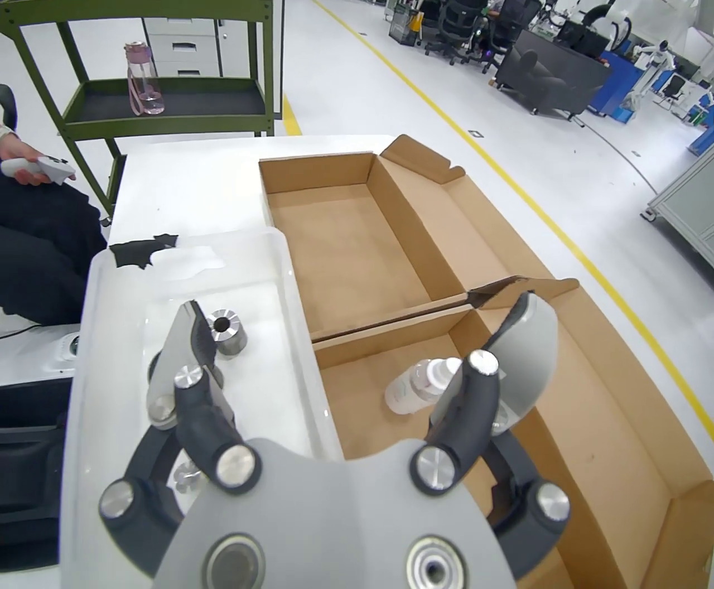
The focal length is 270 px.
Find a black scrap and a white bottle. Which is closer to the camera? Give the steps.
Black scrap: pixel (143, 251), depth: about 27.6 cm
White bottle: pixel (420, 384), depth: about 23.2 cm
Compare the depths: 23.2 < 27.6
Closer: white bottle
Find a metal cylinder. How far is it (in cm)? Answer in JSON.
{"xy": [225, 331], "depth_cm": 28.5}
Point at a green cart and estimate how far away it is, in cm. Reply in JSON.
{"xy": [166, 107], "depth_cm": 91.2}
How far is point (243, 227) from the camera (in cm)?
43.2
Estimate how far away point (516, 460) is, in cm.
7.7
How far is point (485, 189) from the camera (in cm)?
165.9
